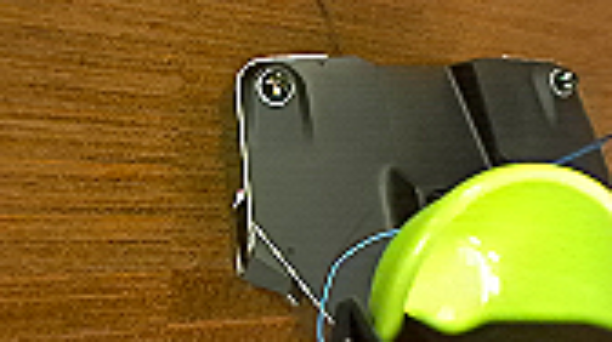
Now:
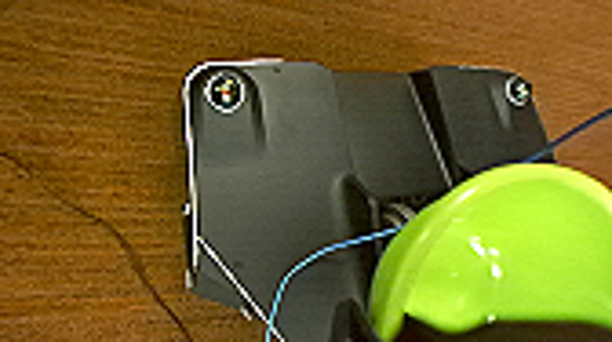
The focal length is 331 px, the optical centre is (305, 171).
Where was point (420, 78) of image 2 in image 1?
[461, 70]
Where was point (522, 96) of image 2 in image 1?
[567, 88]
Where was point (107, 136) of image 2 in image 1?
[163, 129]
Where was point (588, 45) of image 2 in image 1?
out of view
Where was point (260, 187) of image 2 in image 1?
[309, 177]
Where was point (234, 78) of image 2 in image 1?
[283, 73]
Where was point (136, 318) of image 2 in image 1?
[185, 300]
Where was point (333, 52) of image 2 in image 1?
[370, 47]
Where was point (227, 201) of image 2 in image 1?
[279, 190]
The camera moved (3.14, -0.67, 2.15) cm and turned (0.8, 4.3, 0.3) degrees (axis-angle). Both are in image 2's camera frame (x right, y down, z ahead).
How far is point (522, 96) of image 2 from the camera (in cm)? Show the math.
Match in image 1: (567, 88)
Lens distortion: small
With the camera's turn undone = (567, 88) rotated by (-0.8, -4.3, -0.3) degrees = (528, 96)
Parallax in x = 528 - 522 = 6 px, too small to triangulate
Depth ≈ 63.2 cm
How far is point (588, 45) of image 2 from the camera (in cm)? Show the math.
Match in image 1: out of view, so can't triangulate
Depth ≈ 109.9 cm
